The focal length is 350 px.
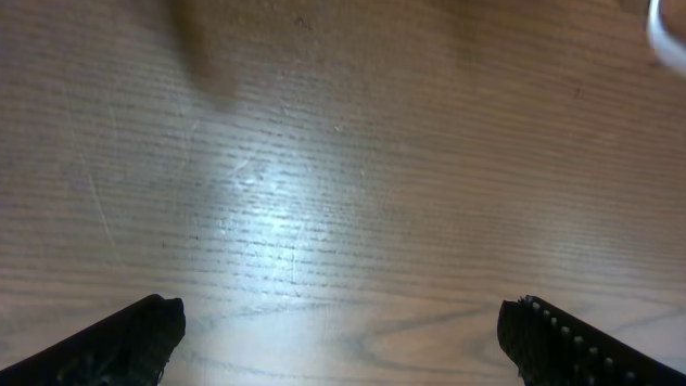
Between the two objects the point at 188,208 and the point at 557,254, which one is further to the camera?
the point at 557,254

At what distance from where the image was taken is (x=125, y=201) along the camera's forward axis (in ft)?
0.502

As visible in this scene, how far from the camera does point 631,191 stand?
0.675 feet

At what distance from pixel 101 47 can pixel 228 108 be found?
46 millimetres

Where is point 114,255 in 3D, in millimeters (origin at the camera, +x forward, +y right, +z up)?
(166, -108, -30)

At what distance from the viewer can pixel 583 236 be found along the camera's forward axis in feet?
0.719

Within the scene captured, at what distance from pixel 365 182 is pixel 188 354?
15.1cm

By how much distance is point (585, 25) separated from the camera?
14.9 cm

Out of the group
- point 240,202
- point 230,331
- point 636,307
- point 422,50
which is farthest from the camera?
point 636,307

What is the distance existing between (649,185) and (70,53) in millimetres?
293

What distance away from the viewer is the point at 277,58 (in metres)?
0.134

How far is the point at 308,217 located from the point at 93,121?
0.097 metres

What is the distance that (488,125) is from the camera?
0.166 meters

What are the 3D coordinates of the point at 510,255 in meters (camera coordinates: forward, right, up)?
(0.216, 0.103, -0.038)

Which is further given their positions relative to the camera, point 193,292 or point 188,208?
point 193,292

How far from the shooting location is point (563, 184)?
0.194 meters

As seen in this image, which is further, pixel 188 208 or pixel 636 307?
pixel 636 307

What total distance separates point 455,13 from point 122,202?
0.524ft

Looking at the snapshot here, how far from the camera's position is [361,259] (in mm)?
196

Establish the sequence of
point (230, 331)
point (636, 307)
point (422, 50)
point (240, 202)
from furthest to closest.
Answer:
point (636, 307) > point (230, 331) > point (240, 202) > point (422, 50)

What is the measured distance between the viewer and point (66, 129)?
134mm

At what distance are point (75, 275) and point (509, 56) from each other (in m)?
0.224

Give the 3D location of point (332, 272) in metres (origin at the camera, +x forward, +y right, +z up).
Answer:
(0.197, -0.006, -0.044)
